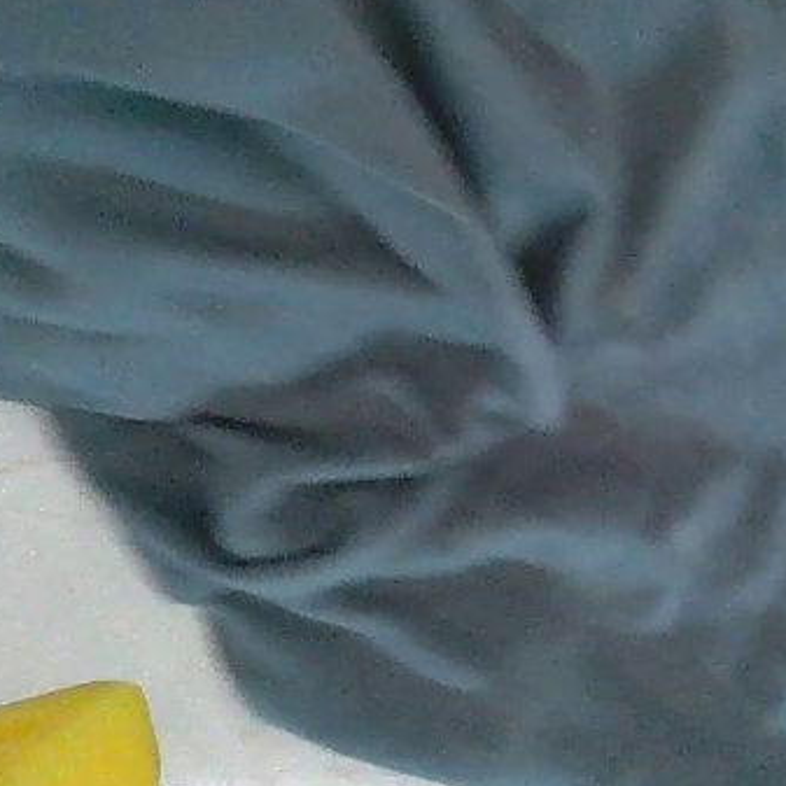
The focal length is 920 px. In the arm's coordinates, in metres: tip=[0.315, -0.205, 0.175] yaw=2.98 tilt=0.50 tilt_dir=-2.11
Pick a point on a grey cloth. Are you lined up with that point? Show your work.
Grey cloth: pixel (479, 413)
Where the gripper would land: (421, 522)
Gap right in the image: about 0.016 m
Gap up in the image: about 0.028 m
Image right, in the arm's axes = (cos(yaw), sin(yaw)) = (cos(2.98), sin(2.98)) = (-0.987, 0.161)
Image up, in the arm's axes = (-sin(yaw), cos(yaw)) = (-0.161, -0.987)
Move = gap right * image right + gap up * image up = 0.016 * (-0.987, 0.161) + 0.028 * (-0.161, -0.987) = (-0.020, -0.025) m
New position = tip + move = (0.315, -0.205) + (-0.020, -0.025) = (0.295, -0.230) m
Length of the move = sqrt((-0.020)^2 + (-0.025)^2) = 0.032 m
Lined up (within 0.02 m)? 0.032 >= 0.02, so no
